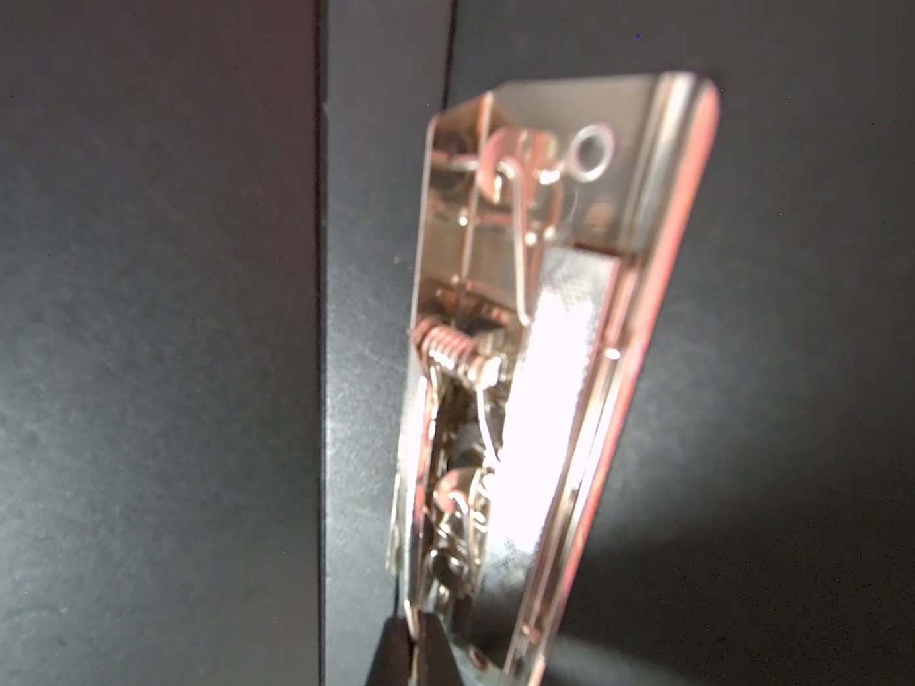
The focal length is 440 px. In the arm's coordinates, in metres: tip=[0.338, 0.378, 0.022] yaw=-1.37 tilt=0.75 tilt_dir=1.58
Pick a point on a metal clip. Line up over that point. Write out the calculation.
Metal clip: pixel (518, 403)
Going straight down, the gripper lands at: (439, 604)
Gap right in the picture ≈ 0.014 m
Gap up in the picture ≈ 0.049 m
Picture right, in the arm's axes = (cos(yaw), sin(yaw)) = (cos(-1.37), sin(-1.37)) = (0.199, -0.980)
Picture up, in the arm's axes = (-sin(yaw), cos(yaw)) = (0.980, 0.199)
Move = gap right · picture right + gap up · picture up = 0.014 · (0.199, -0.980) + 0.049 · (0.980, 0.199) = (0.051, -0.004) m
Target = tip + move = (0.338, 0.378) + (0.051, -0.004) = (0.389, 0.374) m
Length of the move = √(0.051² + (-0.004)²) = 0.051 m
Lined up before moving (within 0.02 m)? 0.051 ≥ 0.02, so no
